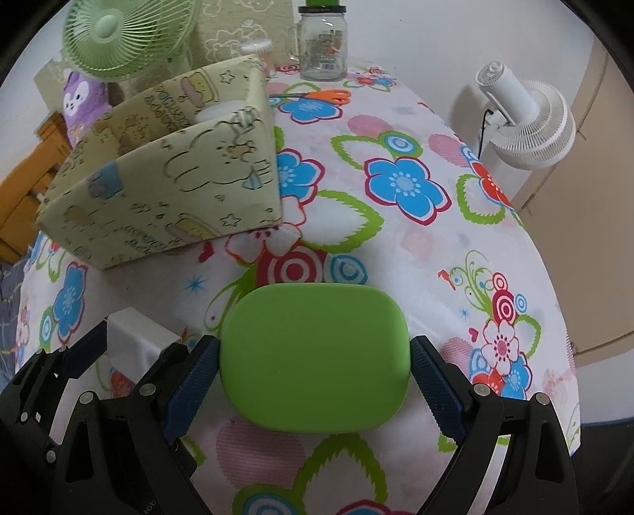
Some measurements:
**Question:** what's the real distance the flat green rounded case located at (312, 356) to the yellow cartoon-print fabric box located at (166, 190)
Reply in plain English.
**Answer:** About 4.7 inches, straight-line.

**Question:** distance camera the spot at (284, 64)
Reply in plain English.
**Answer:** Close to 14.2 inches.

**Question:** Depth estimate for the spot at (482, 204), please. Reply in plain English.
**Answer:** Estimated at 7.5 inches.

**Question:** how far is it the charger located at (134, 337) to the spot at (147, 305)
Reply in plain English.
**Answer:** roughly 2.5 inches

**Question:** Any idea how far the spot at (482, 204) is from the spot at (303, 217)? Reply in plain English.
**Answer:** Close to 6.8 inches.

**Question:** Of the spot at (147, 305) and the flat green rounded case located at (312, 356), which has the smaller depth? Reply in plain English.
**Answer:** Closer: the flat green rounded case located at (312, 356)

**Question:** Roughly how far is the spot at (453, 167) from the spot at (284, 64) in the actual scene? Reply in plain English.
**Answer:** They're about 15.8 inches apart.

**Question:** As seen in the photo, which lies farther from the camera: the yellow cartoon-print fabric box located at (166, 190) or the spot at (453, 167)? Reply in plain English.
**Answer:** The farther one is the spot at (453, 167).

